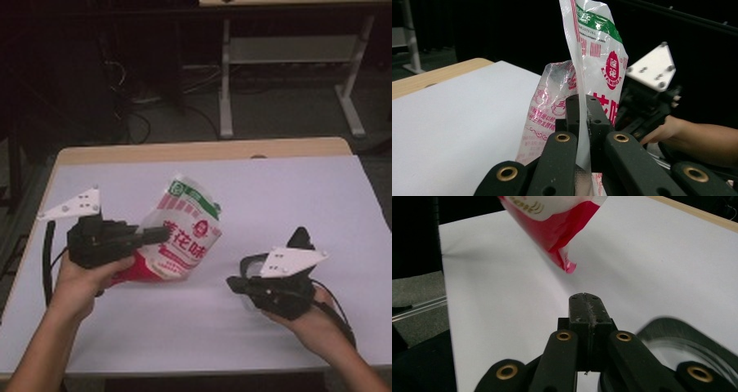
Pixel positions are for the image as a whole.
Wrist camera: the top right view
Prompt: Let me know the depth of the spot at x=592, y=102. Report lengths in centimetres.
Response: about 10.3 centimetres

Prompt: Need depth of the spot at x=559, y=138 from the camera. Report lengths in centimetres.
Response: about 7.4 centimetres

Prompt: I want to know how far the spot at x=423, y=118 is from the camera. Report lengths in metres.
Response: about 0.341 metres

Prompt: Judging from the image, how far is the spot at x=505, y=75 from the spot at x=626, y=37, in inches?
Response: about 35.7 inches

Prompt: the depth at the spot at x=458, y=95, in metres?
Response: about 0.423 metres

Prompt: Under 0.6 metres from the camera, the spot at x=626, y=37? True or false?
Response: false

